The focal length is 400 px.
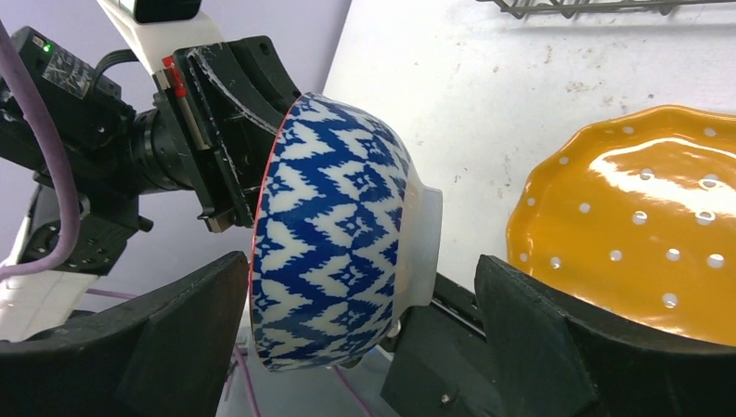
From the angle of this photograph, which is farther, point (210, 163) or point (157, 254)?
point (157, 254)

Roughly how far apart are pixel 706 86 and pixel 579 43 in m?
0.119

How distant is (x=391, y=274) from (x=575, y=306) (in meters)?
0.058

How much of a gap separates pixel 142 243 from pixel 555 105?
0.640 m

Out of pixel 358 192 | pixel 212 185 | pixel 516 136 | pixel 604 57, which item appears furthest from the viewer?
pixel 516 136

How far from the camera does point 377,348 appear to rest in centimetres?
51.7

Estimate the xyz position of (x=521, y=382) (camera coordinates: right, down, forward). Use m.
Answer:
(0.040, 0.046, 0.105)

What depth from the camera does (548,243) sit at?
32.5cm

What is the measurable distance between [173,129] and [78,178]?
10.1 centimetres

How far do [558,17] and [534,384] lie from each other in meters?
0.420

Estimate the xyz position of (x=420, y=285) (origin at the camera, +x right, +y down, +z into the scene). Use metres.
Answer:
(0.020, 0.030, 0.154)

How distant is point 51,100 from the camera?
21.2 cm

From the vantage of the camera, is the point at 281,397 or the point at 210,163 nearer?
the point at 210,163

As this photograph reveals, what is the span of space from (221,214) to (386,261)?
0.127 meters

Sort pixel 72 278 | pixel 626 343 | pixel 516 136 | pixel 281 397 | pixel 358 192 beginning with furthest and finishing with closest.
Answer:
pixel 281 397
pixel 516 136
pixel 72 278
pixel 358 192
pixel 626 343

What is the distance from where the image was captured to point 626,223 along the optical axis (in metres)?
0.284

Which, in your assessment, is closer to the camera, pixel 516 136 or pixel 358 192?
pixel 358 192

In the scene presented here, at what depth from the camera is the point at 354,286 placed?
12.6cm

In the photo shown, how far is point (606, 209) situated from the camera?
0.296 meters

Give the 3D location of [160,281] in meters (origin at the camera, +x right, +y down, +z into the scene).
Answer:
(-0.362, 0.128, 0.699)

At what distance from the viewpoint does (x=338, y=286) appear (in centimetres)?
12.4

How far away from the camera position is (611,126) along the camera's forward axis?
0.955 feet

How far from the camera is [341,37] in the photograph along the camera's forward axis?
72.7 centimetres
